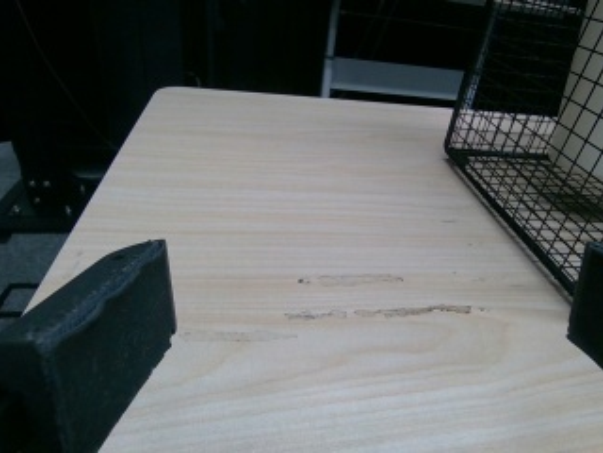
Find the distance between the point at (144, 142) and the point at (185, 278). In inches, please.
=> Approx. 7.0 inches.
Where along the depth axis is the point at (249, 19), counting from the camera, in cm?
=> Approx. 181.0 centimeters.
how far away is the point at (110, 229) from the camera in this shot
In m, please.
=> Approx. 0.241 meters.
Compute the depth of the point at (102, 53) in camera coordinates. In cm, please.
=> Approx. 130.1 centimeters.
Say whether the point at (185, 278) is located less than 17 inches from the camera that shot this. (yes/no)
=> Yes.
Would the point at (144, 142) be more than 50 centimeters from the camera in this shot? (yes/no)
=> No.
